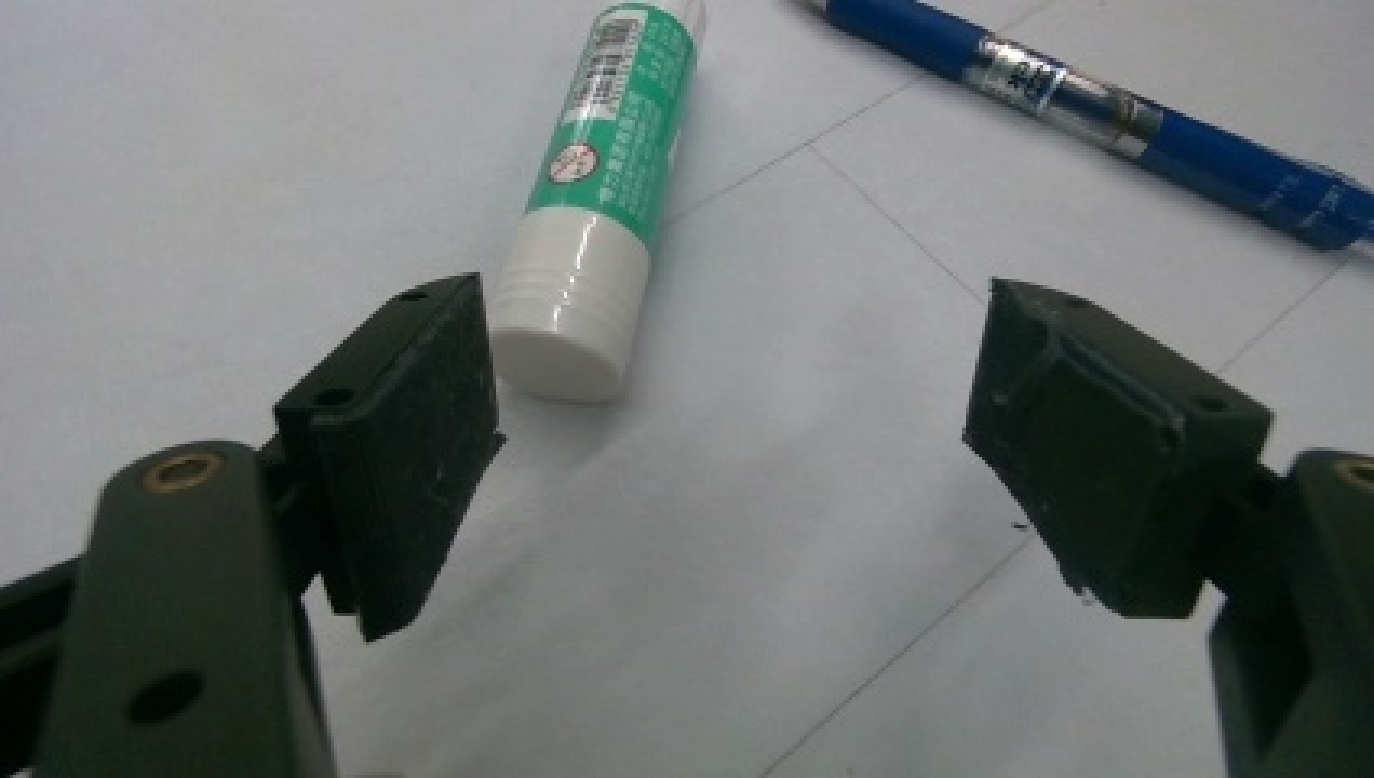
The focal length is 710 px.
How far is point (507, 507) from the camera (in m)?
0.124
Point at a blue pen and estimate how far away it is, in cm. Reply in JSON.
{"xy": [1103, 115], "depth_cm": 15.4}
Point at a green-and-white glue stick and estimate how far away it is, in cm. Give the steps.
Pixel: (597, 186)
Opposite edges: (535, 180), (662, 208)
Size in the image = √((662 − 535)² + (208 − 180)²) = 130 px
True size ≈ 2.4 cm
Depth = focal length × true size / size in the image = 710 × 2.4 / 130 = 13.1 cm
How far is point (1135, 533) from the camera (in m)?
0.075
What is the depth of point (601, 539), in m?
0.121
